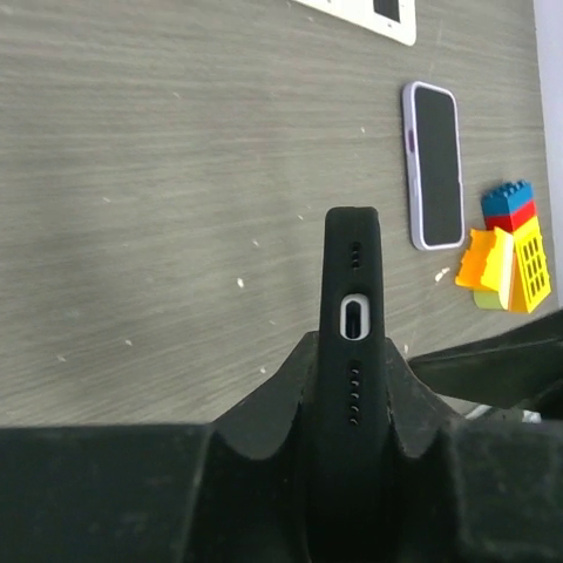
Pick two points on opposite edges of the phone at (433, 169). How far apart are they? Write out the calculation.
Actual size: about 15.4 cm
Edge pixels: (427, 84), (439, 249)
Size in the image = sqrt((439 - 427)^2 + (249 - 84)^2) = 165 px
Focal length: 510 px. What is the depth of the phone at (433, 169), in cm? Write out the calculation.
Distance = focal length * actual size / size in the image = 510 * 15.4 / 165 = 47.6 cm
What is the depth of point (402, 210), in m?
0.458
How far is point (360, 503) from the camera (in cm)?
7.7
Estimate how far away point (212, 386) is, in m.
0.318
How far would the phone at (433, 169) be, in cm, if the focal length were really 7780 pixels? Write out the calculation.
Distance = focal length * actual size / size in the image = 7780 * 15.4 / 165 = 726.1 cm
